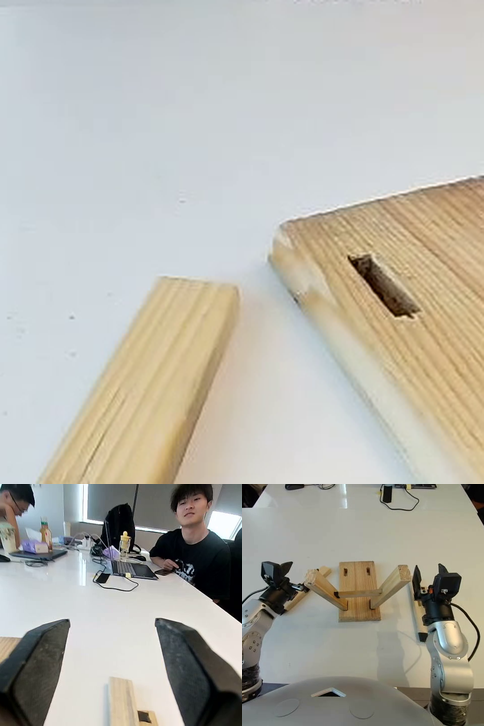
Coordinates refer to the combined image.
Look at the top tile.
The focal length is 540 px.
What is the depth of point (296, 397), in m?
0.203
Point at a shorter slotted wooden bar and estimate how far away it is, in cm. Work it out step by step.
Location: (129, 440)
Endpoints: (76, 420), (174, 476)
Span in the image = √((174 - 76)² + (476 - 420)²) = 113 px
Actual span ≈ 3.6 cm
Distance from the camera = focal length · actual span / span in the image = 540 · 3.6 / 113 = 17.2 cm
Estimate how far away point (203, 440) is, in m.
0.188
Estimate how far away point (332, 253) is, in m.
0.234
